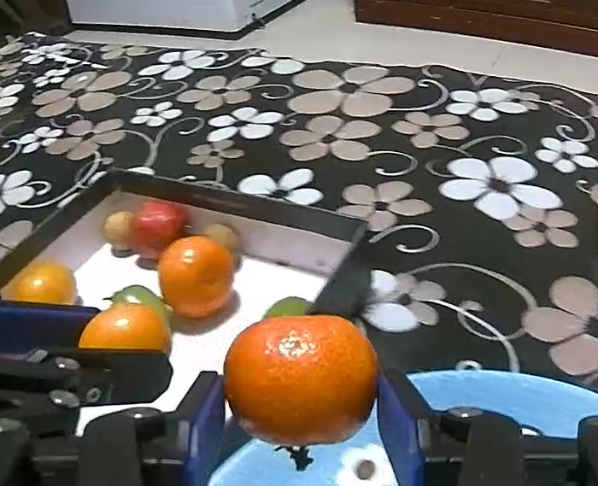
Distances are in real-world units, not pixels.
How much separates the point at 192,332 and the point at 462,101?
29.2 cm

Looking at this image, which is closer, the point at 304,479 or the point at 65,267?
the point at 304,479

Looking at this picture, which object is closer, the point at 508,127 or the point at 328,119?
the point at 508,127

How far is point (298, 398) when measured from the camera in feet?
0.433

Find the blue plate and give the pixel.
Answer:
[501, 398]

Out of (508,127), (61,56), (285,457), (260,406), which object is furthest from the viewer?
(61,56)

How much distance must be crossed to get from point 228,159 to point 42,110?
0.239 m

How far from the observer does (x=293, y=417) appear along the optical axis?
0.133 metres

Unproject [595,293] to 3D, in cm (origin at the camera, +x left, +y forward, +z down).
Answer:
(-15.3, 30.2, 2.6)

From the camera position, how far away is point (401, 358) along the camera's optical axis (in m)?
0.287

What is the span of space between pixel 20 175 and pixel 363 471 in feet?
1.222

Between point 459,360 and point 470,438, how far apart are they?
0.201m

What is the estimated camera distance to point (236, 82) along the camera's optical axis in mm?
558

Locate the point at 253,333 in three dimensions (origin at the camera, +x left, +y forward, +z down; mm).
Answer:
(10, 142, 20)

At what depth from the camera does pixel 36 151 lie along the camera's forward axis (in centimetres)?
50.3

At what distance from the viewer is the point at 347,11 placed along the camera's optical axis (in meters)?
2.008

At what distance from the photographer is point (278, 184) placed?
16.41 inches

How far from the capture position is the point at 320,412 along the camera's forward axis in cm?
13.3
